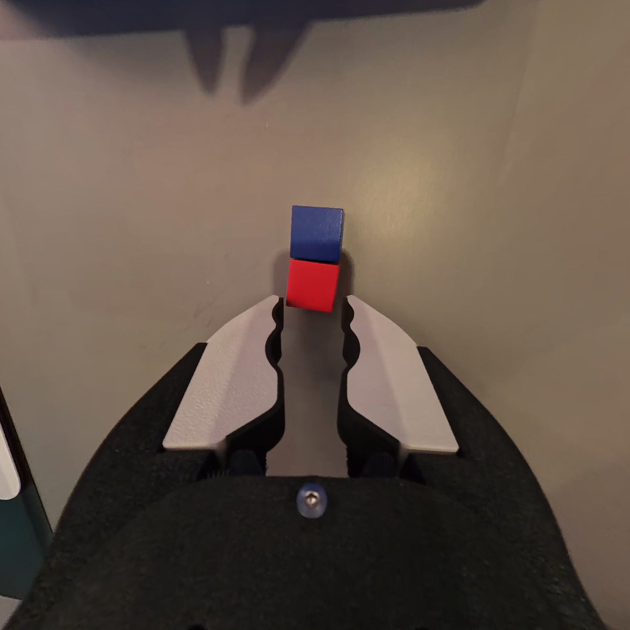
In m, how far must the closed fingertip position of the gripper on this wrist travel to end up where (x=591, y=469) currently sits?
0.207

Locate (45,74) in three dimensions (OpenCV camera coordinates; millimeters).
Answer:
(-156, -139, 153)

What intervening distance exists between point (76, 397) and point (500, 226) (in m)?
0.322

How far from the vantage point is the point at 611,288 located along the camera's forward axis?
0.140m

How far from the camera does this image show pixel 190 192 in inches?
6.26

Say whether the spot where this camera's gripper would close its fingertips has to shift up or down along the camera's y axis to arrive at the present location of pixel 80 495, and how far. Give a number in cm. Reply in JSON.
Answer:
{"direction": "down", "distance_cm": 4.4}

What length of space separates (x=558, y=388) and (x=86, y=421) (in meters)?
0.344

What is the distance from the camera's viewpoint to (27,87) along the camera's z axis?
0.511 ft

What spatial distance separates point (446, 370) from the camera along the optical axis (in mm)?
84

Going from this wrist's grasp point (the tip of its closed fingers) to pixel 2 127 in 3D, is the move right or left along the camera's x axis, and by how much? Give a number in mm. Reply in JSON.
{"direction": "left", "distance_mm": 193}

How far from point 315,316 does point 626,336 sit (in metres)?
0.173

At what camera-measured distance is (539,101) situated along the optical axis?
12.4cm

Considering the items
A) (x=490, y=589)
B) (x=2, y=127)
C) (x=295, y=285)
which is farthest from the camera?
(x=2, y=127)

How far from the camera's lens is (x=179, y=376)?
0.080m

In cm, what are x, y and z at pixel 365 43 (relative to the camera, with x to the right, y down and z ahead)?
(2.5, -13.2, 12.8)

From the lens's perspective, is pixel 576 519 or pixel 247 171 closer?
pixel 247 171

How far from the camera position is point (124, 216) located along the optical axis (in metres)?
0.169

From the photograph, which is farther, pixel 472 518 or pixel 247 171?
pixel 247 171

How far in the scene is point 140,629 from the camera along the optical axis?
0.118 ft

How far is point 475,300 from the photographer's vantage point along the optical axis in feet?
0.498

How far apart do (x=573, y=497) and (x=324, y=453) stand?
0.543 feet

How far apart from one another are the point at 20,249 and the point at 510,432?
0.353 m

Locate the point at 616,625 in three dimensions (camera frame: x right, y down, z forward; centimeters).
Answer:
(22.3, 23.1, 19.6)

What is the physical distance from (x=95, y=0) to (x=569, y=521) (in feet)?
1.384

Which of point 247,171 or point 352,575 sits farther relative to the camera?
point 247,171

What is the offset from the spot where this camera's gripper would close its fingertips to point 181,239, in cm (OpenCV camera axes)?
(-8.3, -4.0, 2.3)

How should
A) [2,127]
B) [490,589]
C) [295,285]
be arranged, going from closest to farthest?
[490,589] < [295,285] < [2,127]
